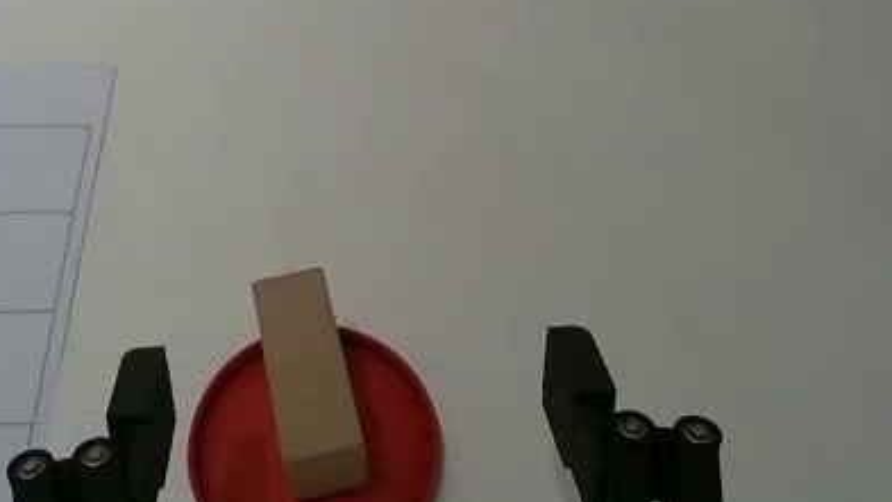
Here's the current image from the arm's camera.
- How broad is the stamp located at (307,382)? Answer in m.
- Approximately 0.019 meters.
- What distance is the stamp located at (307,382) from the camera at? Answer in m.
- 0.212 meters or so.
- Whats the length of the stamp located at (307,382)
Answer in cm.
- 5.7 centimeters.
